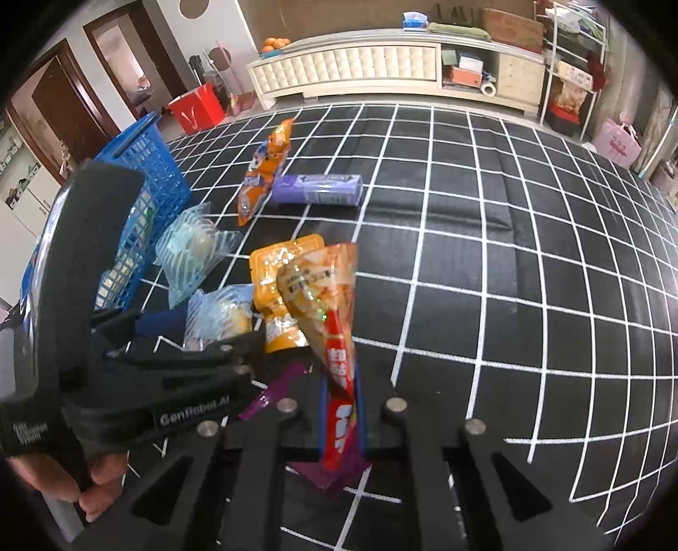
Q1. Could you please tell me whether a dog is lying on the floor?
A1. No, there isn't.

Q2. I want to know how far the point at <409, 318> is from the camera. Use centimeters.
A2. About 15.5 cm

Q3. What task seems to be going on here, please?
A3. Picking up packaged items

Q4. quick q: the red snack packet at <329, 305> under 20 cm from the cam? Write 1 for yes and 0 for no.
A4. 1

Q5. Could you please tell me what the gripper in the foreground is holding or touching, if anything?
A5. It is holding a shiny orange and red snack-style packet.

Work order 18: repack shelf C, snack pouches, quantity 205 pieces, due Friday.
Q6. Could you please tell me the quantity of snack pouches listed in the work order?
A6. 205 pieces

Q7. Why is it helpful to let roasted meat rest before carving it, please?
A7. Resting helps the meat keep more of its juices when it is cut.

